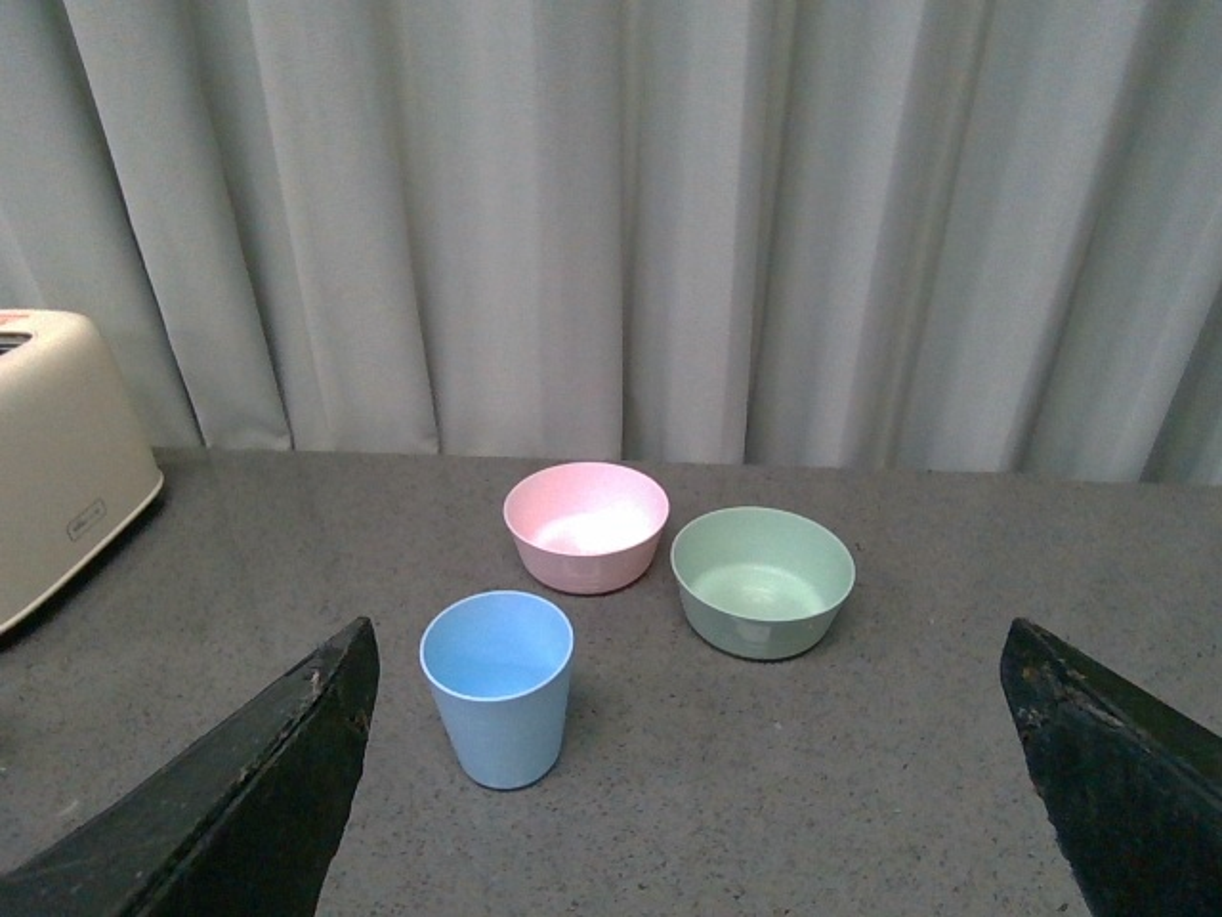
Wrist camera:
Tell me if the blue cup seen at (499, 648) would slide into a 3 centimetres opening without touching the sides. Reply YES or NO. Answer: NO
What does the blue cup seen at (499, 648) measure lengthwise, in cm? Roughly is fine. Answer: 10 centimetres
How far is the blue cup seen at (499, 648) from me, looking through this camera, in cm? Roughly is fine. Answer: 43 centimetres
